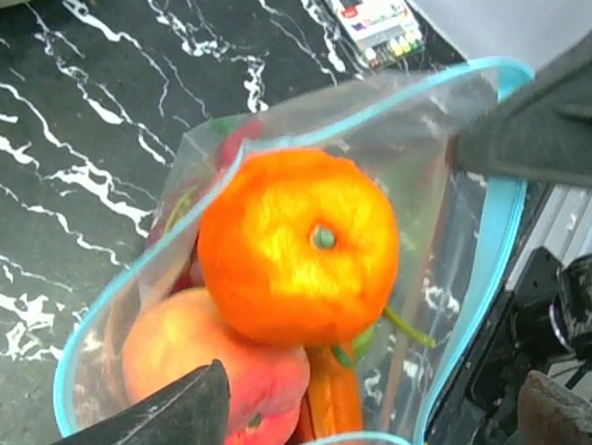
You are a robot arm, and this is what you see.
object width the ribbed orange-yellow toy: 6 cm
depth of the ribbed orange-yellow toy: 18 cm
